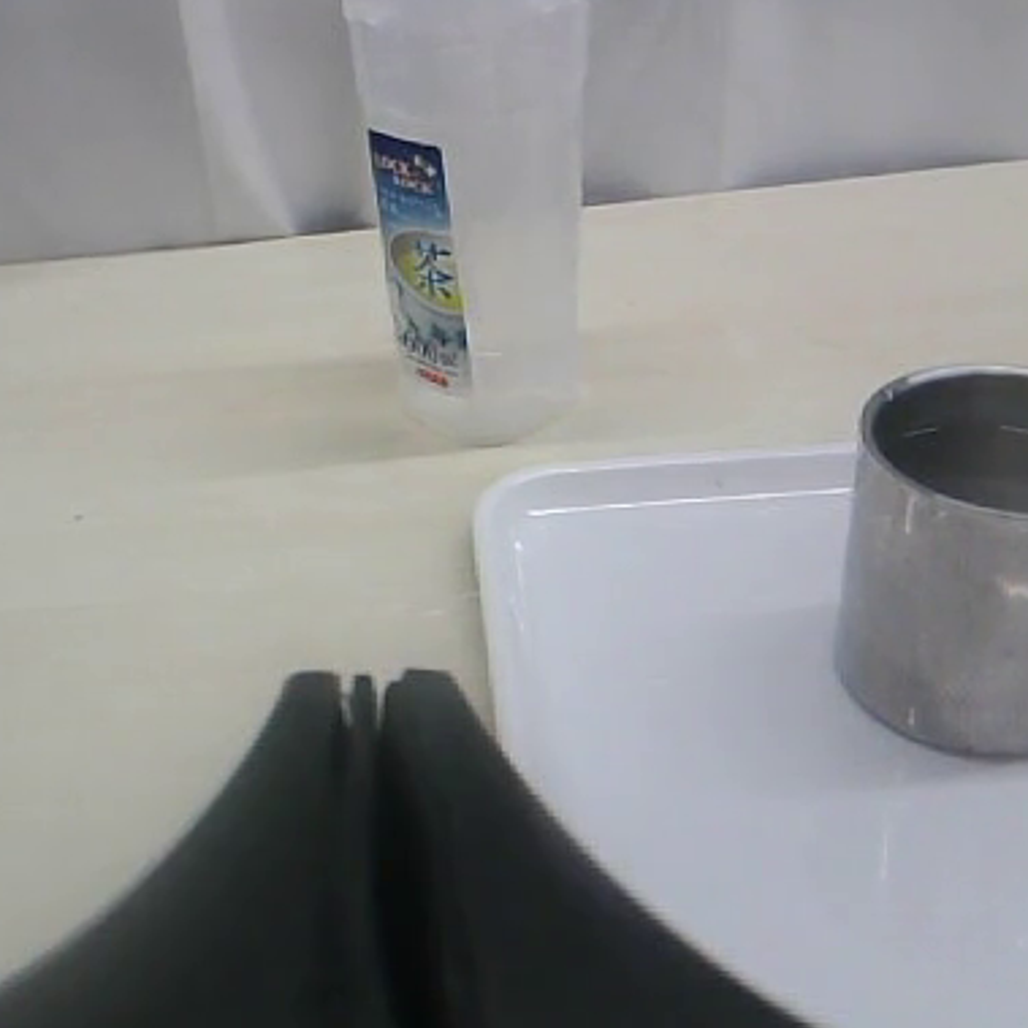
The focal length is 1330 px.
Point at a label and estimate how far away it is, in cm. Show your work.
Position in the image: (427, 297)
Edges: (404, 140), (439, 390)
Span in pixels = √((439 − 404)² + (390 − 140)²) = 252 px
True span ≈ 9.4 cm
Depth = focal length × true span / span in pixels = 1330 × 9.4 / 252 = 49.6 cm
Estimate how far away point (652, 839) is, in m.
0.341
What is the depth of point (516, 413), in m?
0.496
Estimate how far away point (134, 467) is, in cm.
51.6
